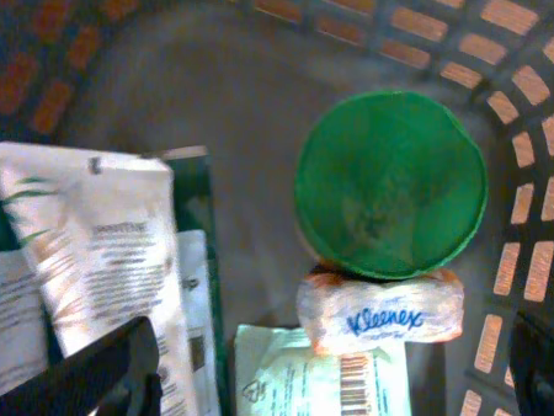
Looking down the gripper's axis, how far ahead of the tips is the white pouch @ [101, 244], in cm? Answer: 6.4
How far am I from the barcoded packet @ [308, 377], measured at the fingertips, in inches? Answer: 3.9
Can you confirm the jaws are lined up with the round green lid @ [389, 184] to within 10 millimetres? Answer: No.
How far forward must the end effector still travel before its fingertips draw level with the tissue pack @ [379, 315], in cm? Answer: 3.0
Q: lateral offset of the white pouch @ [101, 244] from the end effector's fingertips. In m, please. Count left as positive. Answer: +0.093
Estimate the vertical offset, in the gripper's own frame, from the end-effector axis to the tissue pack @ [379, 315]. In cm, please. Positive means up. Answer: -2.2
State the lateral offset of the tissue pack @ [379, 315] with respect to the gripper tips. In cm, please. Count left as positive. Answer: -1.6
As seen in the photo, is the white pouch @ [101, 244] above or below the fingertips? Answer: Above.
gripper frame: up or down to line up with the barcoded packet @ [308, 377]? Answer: down
